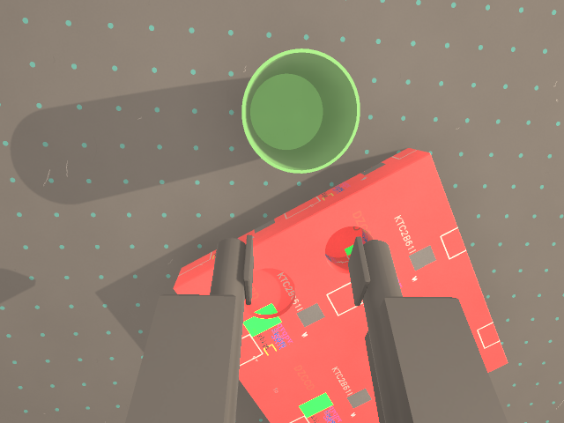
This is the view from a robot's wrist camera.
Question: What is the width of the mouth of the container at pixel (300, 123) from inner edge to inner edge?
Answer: approx. 4.1 cm

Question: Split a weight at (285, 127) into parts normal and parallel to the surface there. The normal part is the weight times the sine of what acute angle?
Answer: approx. 90°

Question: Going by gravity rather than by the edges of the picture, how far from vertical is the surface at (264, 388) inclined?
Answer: approx. 90°

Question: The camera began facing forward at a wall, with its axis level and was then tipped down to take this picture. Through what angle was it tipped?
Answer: approx. 72°

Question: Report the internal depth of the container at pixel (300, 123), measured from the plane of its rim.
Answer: approx. 4.8 cm

